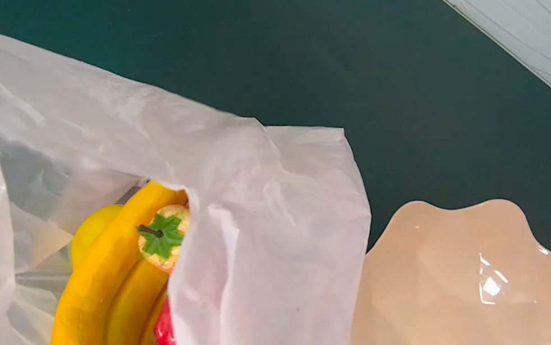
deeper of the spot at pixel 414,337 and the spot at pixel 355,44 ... the spot at pixel 355,44
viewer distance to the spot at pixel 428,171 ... 0.437 m
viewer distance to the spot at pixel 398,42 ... 0.507 m
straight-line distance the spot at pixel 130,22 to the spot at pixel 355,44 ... 0.310 m
